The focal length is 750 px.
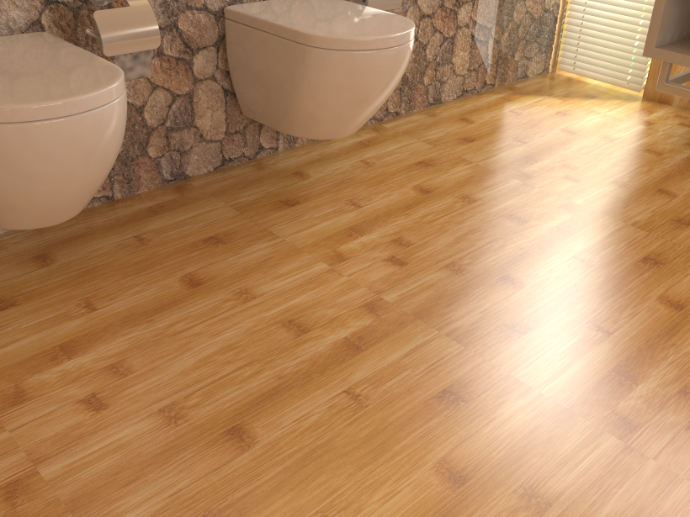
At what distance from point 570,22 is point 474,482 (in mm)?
2658

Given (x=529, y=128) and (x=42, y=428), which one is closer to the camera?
(x=42, y=428)

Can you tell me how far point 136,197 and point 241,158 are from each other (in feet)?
1.22

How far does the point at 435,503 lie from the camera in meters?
1.25

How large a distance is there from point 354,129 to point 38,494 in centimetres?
133

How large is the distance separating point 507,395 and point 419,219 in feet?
2.53

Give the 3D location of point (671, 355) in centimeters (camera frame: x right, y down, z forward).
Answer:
(72, 21, 163)

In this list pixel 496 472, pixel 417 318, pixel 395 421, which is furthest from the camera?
pixel 417 318

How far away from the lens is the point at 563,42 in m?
3.42

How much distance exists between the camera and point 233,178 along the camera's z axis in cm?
236

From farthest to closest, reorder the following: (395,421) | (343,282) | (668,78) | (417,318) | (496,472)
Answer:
(668,78) > (343,282) > (417,318) > (395,421) > (496,472)

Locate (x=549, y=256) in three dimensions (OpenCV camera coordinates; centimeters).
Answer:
(55, 0, 199)

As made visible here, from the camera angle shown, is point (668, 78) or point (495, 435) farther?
point (668, 78)

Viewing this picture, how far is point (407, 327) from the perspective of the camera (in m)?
1.69

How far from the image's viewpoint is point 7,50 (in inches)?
66.2

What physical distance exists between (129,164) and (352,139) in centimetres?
84

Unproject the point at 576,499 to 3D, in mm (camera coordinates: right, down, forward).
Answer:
(398, 415, 1268)

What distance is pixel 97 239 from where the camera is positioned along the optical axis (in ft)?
6.56

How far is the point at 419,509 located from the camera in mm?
1242

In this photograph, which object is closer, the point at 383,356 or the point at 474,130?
the point at 383,356

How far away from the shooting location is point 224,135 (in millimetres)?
2336

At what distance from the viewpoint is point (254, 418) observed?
4.68 ft

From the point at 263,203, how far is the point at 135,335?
2.29ft
